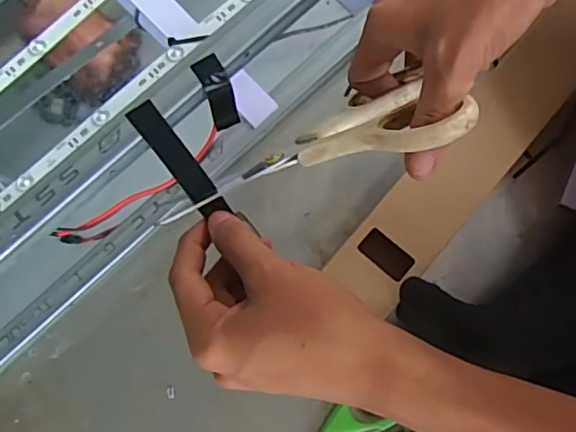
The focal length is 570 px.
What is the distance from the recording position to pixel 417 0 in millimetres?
277

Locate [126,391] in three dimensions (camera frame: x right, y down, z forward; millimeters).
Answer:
(-122, 133, 427)

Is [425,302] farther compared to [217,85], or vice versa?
[425,302]

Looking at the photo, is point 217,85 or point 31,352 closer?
point 217,85

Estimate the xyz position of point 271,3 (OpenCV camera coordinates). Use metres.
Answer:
(-0.009, -0.121, 0.323)

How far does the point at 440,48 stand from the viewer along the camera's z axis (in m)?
0.265

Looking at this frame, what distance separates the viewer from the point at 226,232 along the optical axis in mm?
302

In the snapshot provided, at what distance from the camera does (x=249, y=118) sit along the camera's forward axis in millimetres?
443

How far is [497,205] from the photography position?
45.7 cm

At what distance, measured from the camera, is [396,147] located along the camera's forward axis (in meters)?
0.271

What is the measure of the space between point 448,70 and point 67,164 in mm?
200

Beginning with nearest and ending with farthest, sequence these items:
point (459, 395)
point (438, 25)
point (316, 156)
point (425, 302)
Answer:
point (459, 395) → point (438, 25) → point (316, 156) → point (425, 302)

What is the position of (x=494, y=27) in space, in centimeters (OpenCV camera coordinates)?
(9.4, -8.6, 25.8)

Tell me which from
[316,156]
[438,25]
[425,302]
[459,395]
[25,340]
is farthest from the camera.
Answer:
[25,340]

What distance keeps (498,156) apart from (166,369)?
31.9 centimetres

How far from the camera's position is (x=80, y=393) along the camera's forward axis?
428 millimetres

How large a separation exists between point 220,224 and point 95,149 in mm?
78

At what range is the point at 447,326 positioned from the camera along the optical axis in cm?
36.5

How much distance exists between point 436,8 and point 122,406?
348mm

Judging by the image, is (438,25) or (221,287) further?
(221,287)

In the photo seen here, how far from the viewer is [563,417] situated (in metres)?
0.237

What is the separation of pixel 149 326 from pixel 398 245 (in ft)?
0.656

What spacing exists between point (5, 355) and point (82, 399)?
0.212 feet
